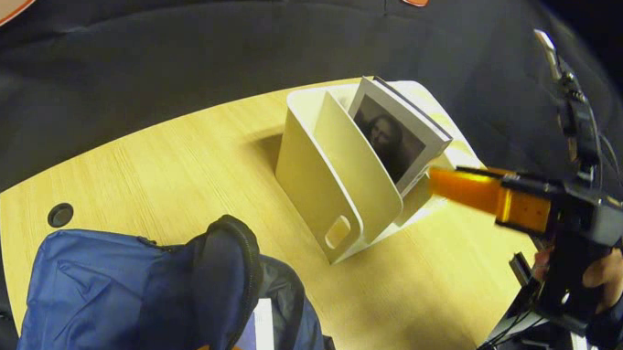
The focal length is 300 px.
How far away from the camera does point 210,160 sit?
1.827ft

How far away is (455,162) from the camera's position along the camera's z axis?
50.2cm

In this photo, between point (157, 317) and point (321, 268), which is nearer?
point (157, 317)

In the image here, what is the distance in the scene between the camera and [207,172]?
535mm

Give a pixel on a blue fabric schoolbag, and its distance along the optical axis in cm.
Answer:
[103, 316], 22.5 cm

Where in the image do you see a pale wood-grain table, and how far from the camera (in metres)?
(177,175), 0.511 metres

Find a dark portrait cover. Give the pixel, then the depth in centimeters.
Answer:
(394,137), 44.4 centimeters

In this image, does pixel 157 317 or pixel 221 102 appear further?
pixel 221 102

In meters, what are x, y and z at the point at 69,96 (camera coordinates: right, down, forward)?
(-0.372, -0.179, 0.351)

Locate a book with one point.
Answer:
(263,331)

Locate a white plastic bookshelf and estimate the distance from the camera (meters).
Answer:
(332, 175), 0.398 meters

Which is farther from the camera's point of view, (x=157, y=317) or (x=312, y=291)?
(x=312, y=291)

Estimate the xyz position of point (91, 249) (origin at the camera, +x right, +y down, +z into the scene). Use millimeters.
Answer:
(-265, 95, 271)

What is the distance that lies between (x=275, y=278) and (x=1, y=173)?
0.579 metres

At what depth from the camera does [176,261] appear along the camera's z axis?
30.9cm

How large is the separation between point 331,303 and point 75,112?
580 mm

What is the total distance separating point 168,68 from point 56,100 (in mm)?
208

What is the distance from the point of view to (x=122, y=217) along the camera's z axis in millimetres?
423

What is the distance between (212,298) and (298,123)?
333 mm

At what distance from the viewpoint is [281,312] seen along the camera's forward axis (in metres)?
0.352

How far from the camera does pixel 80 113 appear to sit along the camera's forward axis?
0.396 metres

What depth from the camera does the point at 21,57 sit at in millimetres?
225
